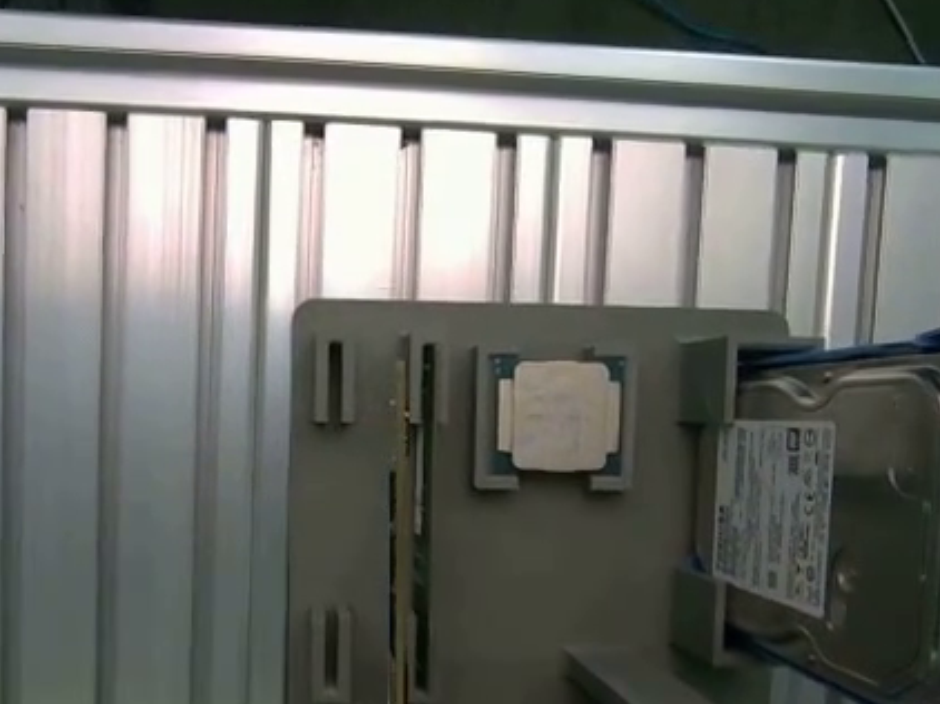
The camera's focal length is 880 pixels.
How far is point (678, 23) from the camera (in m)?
1.23
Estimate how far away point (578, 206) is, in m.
0.36
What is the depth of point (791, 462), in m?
0.29
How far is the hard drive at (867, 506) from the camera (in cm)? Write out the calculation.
True span ≈ 10.0 cm
Endpoints: (867, 359), (867, 700)
Apparent span = 700 - 359 = 341 px
Distance from the camera = focal length · true span / apparent span = 880 · 10.0 / 341 = 25.8 cm
